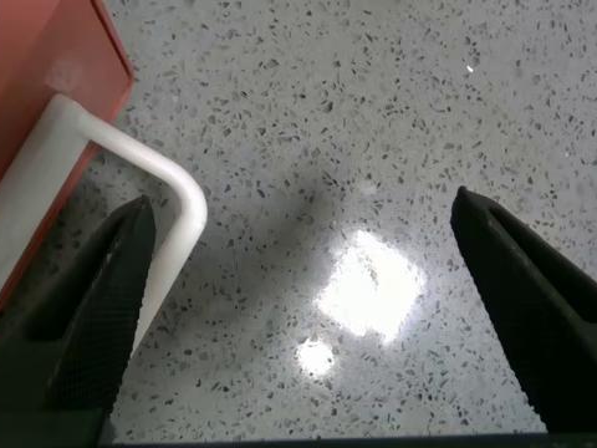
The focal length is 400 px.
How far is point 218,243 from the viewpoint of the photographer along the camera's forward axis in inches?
6.77

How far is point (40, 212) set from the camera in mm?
125

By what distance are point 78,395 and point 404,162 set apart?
0.530 feet

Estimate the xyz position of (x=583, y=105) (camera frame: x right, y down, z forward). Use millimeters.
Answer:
(146, -61, 213)

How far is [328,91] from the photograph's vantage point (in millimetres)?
183

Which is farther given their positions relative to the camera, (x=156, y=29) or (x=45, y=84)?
(x=156, y=29)

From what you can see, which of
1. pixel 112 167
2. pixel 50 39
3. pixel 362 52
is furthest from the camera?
pixel 362 52

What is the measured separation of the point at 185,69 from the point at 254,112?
34mm

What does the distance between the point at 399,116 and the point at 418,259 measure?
68 mm

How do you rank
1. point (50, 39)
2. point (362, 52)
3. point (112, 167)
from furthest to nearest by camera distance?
point (362, 52)
point (112, 167)
point (50, 39)

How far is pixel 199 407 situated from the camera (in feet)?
0.56

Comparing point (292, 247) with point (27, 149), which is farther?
point (292, 247)

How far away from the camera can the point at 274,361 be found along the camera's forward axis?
0.18 m

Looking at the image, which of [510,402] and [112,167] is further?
[510,402]

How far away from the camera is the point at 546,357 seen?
0.09 m

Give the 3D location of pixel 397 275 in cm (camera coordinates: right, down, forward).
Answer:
(4.6, 2.4, 19.0)

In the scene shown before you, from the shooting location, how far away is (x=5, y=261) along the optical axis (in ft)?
0.39

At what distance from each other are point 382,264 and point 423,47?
0.342ft

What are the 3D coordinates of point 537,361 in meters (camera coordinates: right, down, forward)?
(0.050, 0.029, 0.087)

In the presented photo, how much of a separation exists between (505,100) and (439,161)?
47mm

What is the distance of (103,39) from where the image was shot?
0.12 meters

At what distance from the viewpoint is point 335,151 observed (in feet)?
0.60

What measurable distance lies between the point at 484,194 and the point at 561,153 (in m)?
0.05
